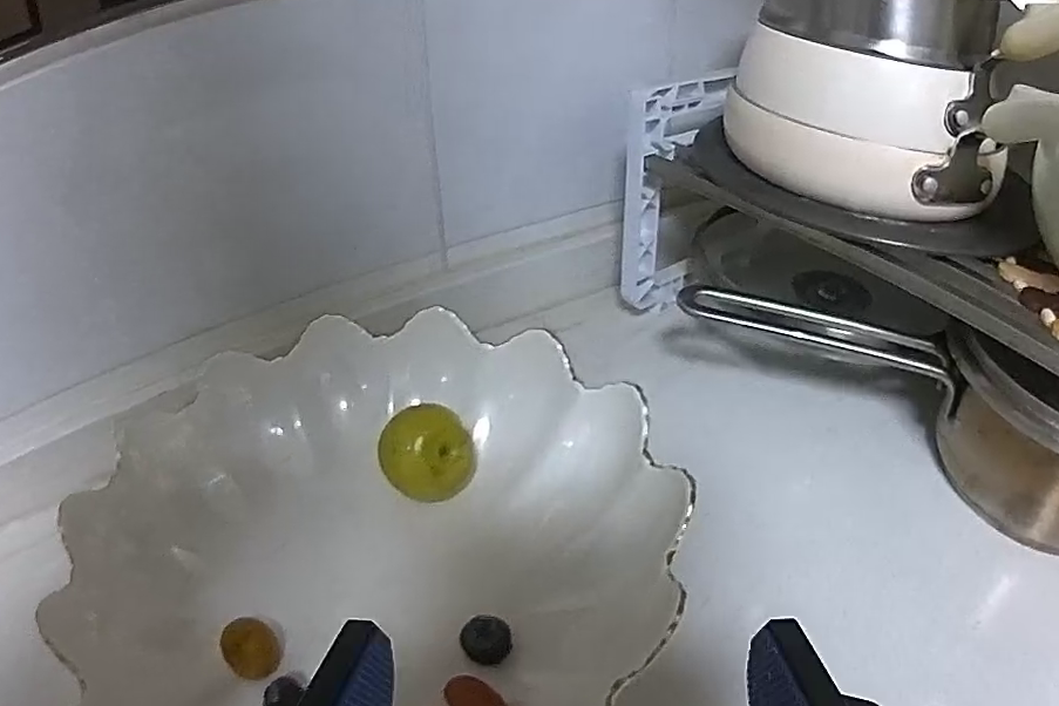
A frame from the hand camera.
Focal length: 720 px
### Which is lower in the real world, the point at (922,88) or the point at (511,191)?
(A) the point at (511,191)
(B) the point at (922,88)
(A)

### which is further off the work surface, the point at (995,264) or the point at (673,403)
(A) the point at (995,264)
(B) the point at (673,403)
(A)

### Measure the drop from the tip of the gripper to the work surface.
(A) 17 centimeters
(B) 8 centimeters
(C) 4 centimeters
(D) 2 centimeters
(A)

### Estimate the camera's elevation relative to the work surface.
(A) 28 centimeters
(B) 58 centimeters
(A)

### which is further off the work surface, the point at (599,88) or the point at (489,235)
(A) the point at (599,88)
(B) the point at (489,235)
(A)

